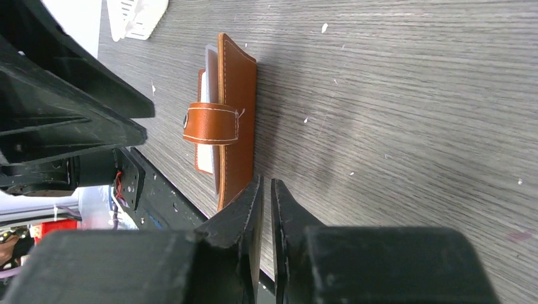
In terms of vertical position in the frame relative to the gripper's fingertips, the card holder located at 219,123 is further up.
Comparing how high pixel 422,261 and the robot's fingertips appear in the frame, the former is lower.
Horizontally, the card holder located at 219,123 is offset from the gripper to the left.
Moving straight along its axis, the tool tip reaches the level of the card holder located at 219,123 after 3 centimeters.
